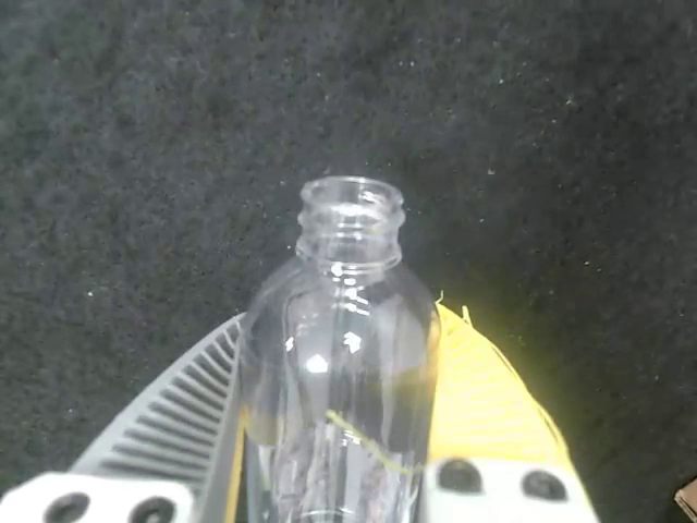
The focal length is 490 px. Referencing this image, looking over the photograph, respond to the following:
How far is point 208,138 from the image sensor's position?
0.410 feet

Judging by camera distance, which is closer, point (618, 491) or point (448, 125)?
point (448, 125)

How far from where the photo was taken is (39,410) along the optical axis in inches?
5.81

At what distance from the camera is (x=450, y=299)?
0.468 ft

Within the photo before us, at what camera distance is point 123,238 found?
0.433 ft

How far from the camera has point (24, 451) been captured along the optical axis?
152 millimetres

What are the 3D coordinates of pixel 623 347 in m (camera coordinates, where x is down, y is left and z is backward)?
(0.028, -0.088, -0.152)

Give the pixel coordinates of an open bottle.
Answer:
(342, 350)

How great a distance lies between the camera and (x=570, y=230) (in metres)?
0.14

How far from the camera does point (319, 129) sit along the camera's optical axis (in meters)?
0.12

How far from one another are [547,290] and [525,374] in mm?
28

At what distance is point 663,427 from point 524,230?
0.09 meters

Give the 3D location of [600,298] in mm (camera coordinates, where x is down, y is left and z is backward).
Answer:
(13, -77, -146)

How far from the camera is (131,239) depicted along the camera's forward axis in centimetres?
13.2

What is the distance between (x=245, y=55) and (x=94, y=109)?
3.9 cm

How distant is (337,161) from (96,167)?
0.200ft

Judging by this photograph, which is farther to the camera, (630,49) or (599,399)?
(599,399)
